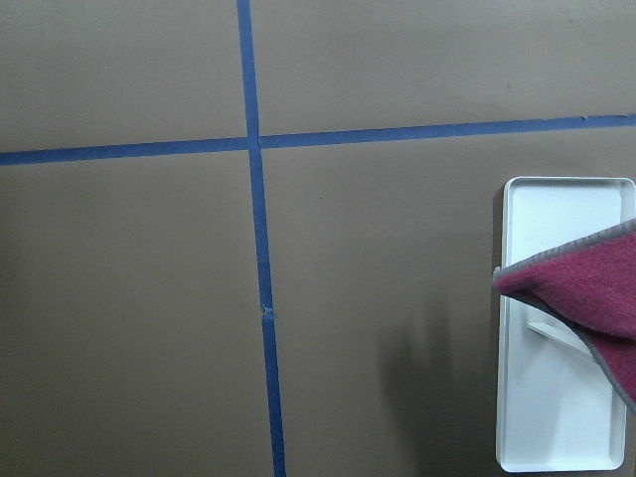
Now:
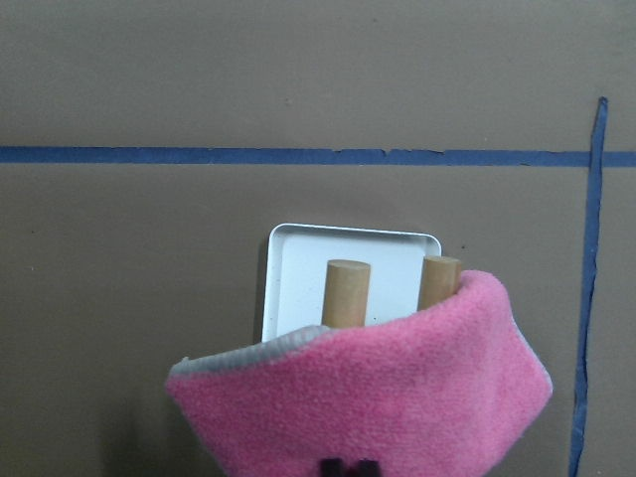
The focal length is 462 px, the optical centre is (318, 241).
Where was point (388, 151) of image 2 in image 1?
[586, 118]
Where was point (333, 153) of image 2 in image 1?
[545, 122]
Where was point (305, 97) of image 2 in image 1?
[522, 81]
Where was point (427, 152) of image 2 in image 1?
[615, 116]
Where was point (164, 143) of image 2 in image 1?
[419, 123]
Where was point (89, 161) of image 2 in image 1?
[363, 141]
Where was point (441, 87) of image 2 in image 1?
[622, 67]
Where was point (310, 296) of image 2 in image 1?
[535, 234]
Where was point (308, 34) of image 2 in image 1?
[522, 34]
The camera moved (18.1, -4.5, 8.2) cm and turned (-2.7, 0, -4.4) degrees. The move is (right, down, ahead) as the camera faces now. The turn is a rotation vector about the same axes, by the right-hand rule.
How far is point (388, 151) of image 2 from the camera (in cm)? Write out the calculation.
Match in image 1: (586, 118)
Lens distortion: small
Without the rotation = (586, 118) rotated by (2.7, 0, 4.4) degrees = (599, 116)
Disparity in x = 599 - 388 = 211 px
Pixels from centre = 599 - 318 = 281 px
Depth = (focal length * move right - pixels from centre * move ahead) / disparity = (462 * 18.1 - 281 * 8.2) / 211 = (8362.2 - 2304.2) / 211 = 6058 / 211 = 28.7 cm
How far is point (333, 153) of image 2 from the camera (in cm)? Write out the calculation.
Match in image 1: (545, 122)
Lens distortion: small
Without the rotation = (545, 122) rotated by (2.7, 0, 4.4) degrees = (557, 117)
Disparity in x = 557 - 333 = 224 px
Pixels from centre = 557 - 318 = 239 px
Depth = (focal length * move right - pixels from centre * move ahead) / disparity = (462 * 18.1 - 239 * 8.2) / 224 = (8362.2 - 1959.8) / 224 = 6402.4 / 224 = 28.6 cm
